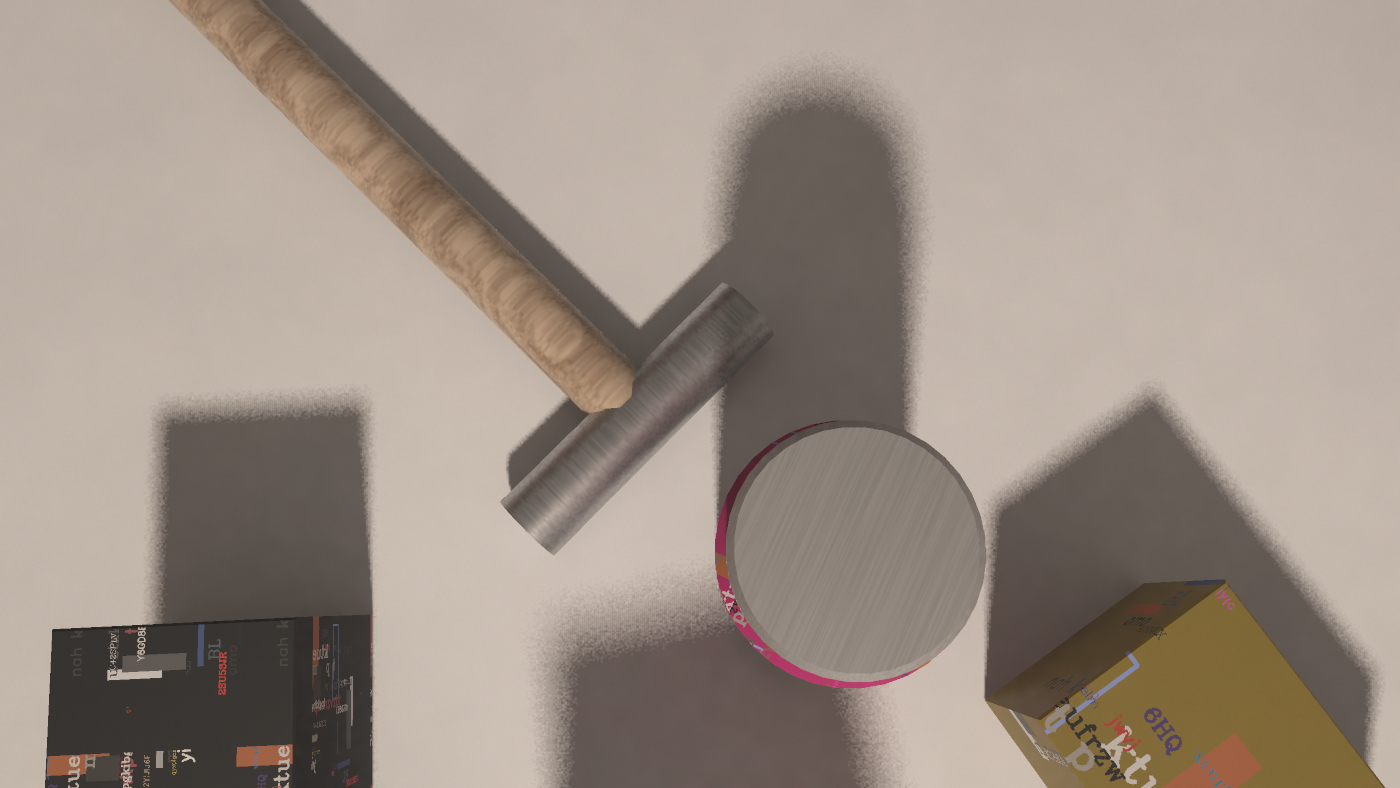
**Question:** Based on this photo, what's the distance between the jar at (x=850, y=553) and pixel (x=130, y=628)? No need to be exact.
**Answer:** Approx. 0.21 metres

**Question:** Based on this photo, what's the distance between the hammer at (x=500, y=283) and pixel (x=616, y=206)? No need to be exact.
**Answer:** Approx. 0.06 metres

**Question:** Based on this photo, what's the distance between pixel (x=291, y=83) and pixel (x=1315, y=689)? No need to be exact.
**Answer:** Approx. 0.42 metres

